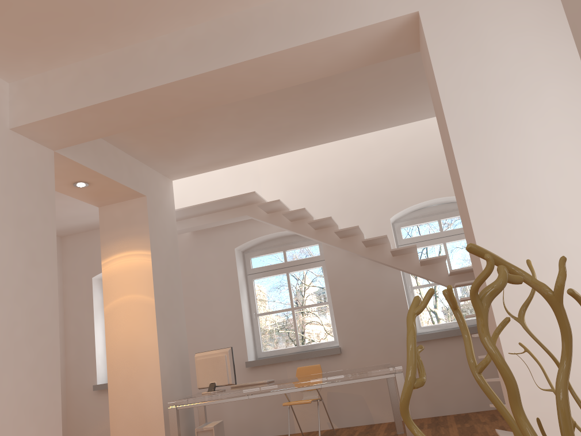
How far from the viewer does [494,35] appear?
123 inches

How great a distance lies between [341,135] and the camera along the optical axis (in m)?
6.03

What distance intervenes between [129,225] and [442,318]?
17.7ft

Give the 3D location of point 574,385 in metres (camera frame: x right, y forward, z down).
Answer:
(1.46, 2.61, 0.86)

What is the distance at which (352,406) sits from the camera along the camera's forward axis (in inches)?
261

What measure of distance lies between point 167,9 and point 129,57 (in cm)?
52

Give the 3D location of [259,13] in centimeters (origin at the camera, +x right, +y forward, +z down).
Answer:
(-22, 360, -144)

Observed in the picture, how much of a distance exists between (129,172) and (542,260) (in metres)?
4.29

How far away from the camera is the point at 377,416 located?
651cm

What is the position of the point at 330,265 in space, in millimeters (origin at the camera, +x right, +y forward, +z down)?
(556, 7096, 660)

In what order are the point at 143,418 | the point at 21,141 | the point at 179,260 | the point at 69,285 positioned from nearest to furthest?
1. the point at 21,141
2. the point at 143,418
3. the point at 179,260
4. the point at 69,285

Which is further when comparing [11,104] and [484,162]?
[11,104]

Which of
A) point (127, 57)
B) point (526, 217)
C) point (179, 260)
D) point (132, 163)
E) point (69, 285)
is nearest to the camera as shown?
point (526, 217)

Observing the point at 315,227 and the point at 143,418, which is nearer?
the point at 143,418

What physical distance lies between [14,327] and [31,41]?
2.03 m

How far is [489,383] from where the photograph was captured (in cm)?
626

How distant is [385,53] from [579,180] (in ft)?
5.30

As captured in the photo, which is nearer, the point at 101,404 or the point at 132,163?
the point at 132,163

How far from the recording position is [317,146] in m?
7.53

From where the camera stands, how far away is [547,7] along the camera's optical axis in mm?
3070

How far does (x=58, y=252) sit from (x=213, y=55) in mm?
5842

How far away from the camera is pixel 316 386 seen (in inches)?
188

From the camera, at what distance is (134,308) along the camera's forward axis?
18.4 ft
